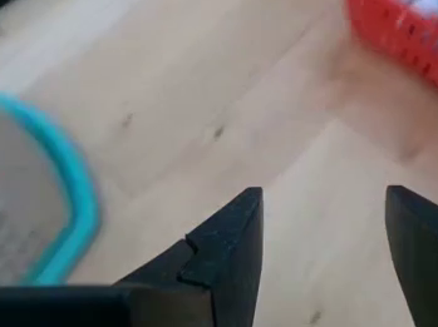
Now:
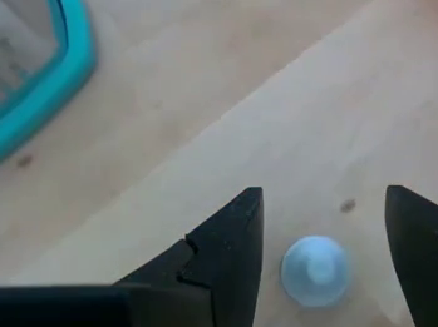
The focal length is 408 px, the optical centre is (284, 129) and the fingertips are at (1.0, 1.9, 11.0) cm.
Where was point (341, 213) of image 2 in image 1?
[310, 324]
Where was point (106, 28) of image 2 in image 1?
[107, 189]
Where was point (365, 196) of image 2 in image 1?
[328, 306]
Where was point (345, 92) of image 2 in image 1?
[306, 217]
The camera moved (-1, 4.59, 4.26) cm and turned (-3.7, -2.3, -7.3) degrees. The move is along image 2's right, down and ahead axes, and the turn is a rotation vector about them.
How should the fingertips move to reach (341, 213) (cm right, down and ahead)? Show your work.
In image 1: (310, 324)
Lens distortion: small
Without the rotation = (310, 324) rotated by (3.7, 2.3, 7.3) degrees = (303, 296)
Parallax in y = 296 - 213 = 83 px
Pixels from centre = 296 - 129 = 167 px
Depth = (focal length · move down - pixels from centre · move ahead) / parallax = (408 · 4.59 - 167 · 4.26) / 83 = (1872.72 - 711.42) / 83 = 1161.3 / 83 = 14.0 cm
Right of the camera = (x - centre x) · depth / focal length = (341 - 284) · 14.0 / 408 = 2.0 cm
Down from the camera = (y - centre y) · depth / focal length = (213 - 129) · 14.0 / 408 = 2.9 cm
From the fingertips = (right, down, depth) - fingertips = (2.0, 2.9, 14.0) - (1.0, 1.9, 11.0) = (1.0, 1.0, 3.0) cm
Between the fingers? no
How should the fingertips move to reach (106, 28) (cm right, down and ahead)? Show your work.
In image 1: (107, 189)
Lens distortion: small
Without the rotation = (107, 189) rotated by (3.7, 2.3, 7.3) degrees = (123, 140)
Parallax in y = 140 - 28 = 112 px
Pixels from centre = 140 - 129 = 11 px
Depth = (focal length · move down - pixels from centre · move ahead) / parallax = (408 · 4.59 - 11 · 4.26) / 112 = (1872.72 - 46.86) / 112 = 1825.86 / 112 = 16.3 cm
Right of the camera ≈ -7.2 cm
Down from the camera ≈ -4.1 cm
From the fingertips = (right, down, depth) - fingertips = (-7.2, -4.1, 16.3) - (1.0, 1.9, 11.0) = (-8.2, -6.0, 5.3) cm
Between the fingers? no
